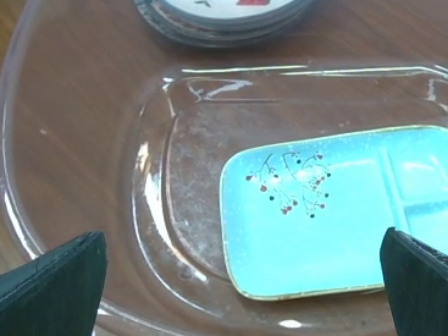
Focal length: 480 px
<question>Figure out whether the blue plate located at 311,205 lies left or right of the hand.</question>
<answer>Confirmed: right.</answer>
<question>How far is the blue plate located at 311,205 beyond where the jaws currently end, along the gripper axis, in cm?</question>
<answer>16.8cm more.</answer>
